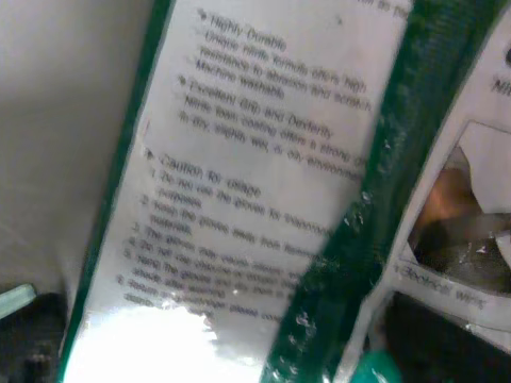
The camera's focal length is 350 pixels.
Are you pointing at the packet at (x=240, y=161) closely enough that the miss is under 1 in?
No.
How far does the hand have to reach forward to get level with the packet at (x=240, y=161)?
7 mm.
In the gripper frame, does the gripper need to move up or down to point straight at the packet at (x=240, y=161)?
Up.
